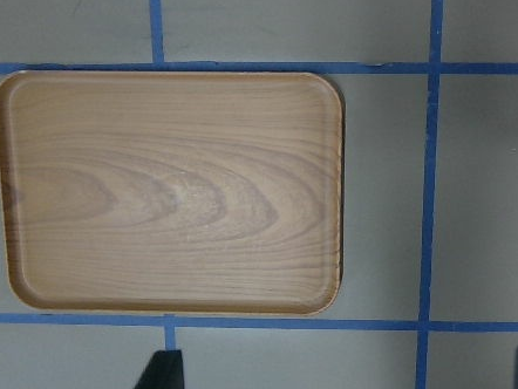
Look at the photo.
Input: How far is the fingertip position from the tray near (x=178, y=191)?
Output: 36.5 centimeters
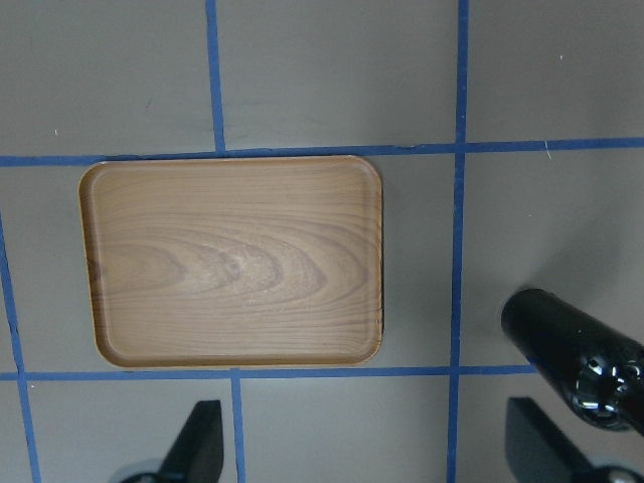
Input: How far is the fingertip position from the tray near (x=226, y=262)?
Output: 35.9 centimeters
